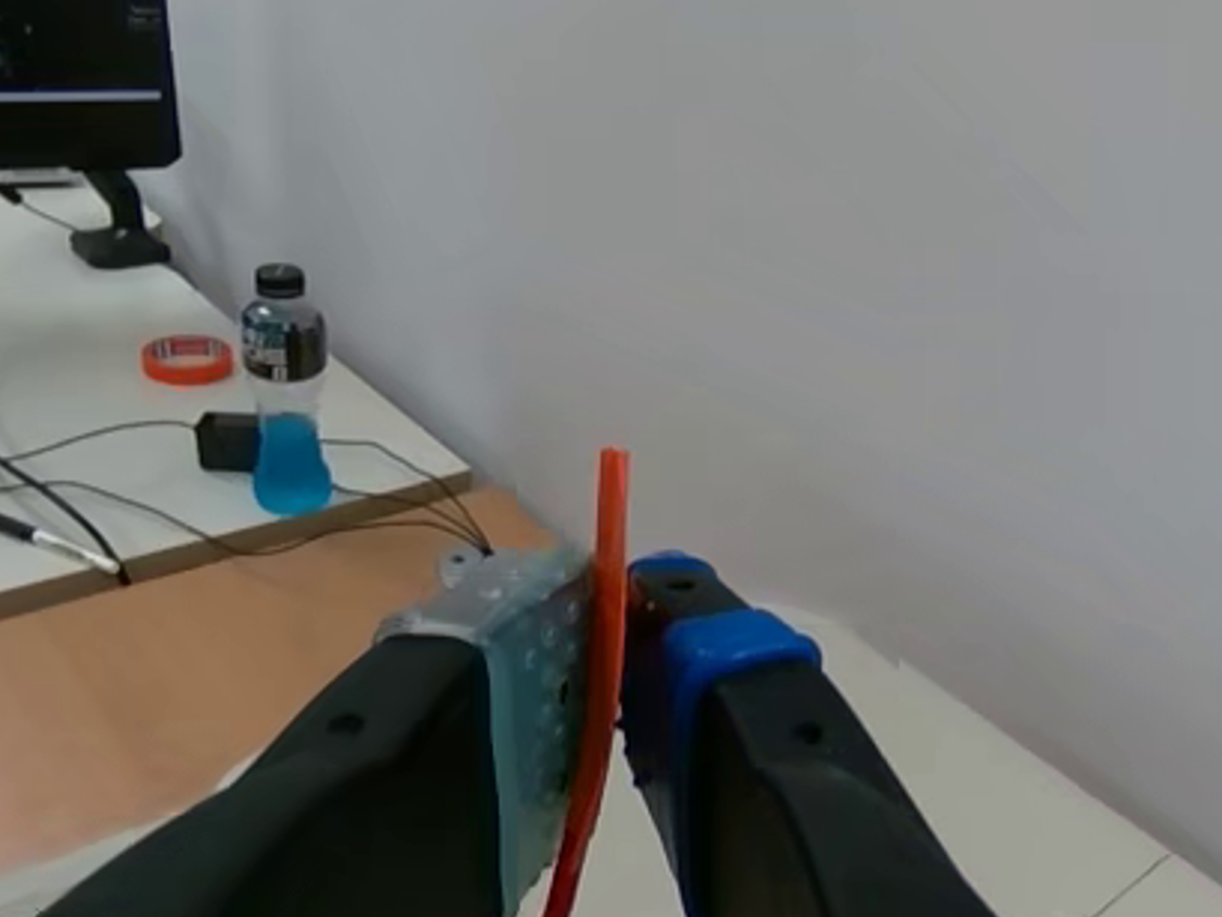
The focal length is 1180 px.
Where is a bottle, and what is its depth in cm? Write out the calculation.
Pixel: (285, 344)
Endpoints: (283, 264), (289, 515)
Apparent size = sqrt((289 - 283)**2 + (515 - 264)**2) = 251 px
Real size ~ 22.8 cm
Distance from the camera = focal length * real size / apparent size = 1180 * 22.8 / 251 = 107.2 cm
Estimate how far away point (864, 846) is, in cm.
7.6
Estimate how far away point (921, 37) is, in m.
0.683
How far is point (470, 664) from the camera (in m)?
0.099
